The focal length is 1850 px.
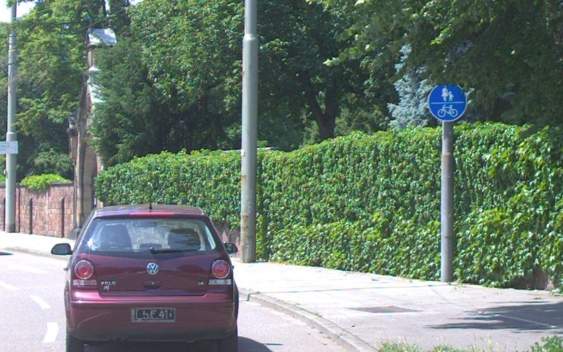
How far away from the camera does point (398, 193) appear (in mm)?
31488

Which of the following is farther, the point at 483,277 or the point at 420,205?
the point at 420,205

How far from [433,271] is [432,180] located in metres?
1.47

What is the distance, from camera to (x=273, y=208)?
1533 inches

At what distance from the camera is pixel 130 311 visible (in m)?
16.1

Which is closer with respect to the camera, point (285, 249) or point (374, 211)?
point (374, 211)

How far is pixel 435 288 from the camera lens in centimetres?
2771

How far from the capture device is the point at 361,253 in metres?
33.6

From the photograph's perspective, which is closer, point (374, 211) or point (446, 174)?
point (446, 174)

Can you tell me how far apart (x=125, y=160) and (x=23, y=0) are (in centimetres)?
892

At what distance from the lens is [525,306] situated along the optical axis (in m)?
23.5

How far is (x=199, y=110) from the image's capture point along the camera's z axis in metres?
50.1

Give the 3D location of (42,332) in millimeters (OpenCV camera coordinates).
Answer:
(-2824, 1833, 21698)

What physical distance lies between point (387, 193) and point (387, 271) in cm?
137

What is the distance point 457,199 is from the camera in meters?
29.1

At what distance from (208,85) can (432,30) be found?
97.8ft

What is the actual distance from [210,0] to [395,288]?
27900 mm

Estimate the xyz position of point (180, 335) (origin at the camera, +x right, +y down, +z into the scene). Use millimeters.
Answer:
(-882, 1381, 16126)

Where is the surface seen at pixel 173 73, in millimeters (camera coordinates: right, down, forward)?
(-2968, -2796, 50507)

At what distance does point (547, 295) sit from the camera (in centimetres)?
2561

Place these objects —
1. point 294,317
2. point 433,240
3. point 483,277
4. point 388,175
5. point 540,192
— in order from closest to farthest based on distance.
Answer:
point 294,317 → point 540,192 → point 483,277 → point 433,240 → point 388,175

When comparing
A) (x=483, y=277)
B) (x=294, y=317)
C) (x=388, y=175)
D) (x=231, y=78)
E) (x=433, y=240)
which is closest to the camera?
(x=294, y=317)

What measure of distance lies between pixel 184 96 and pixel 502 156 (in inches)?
993
